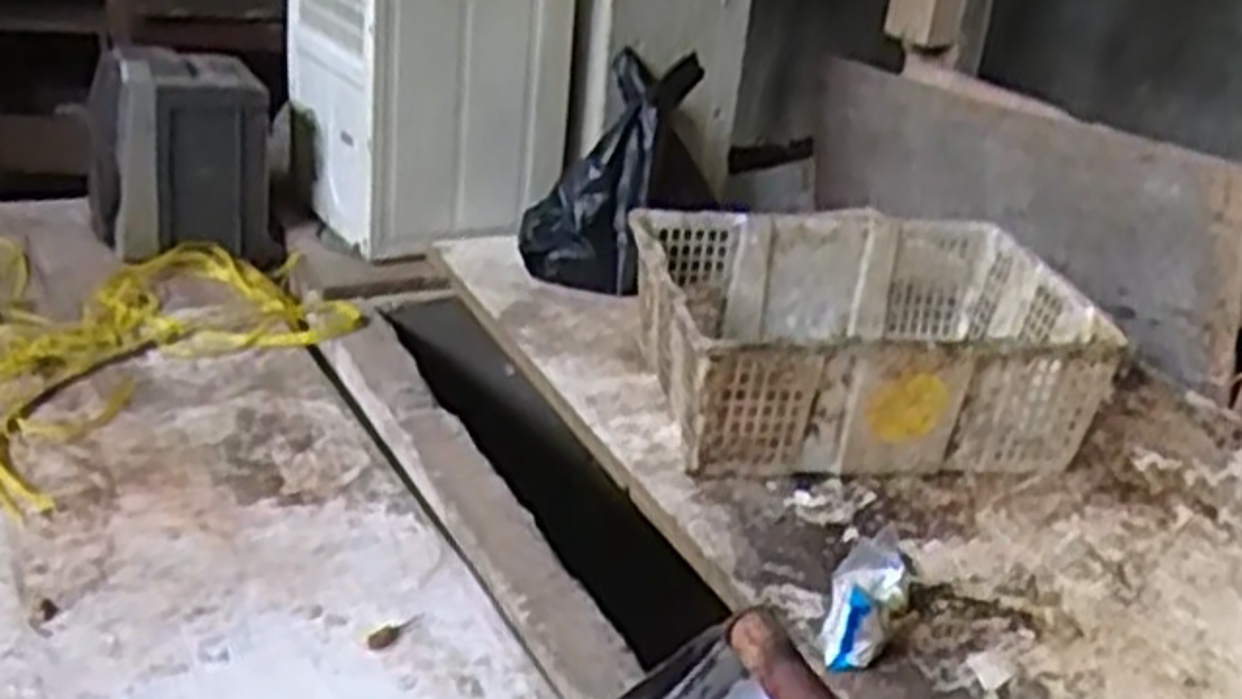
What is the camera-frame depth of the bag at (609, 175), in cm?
165.3
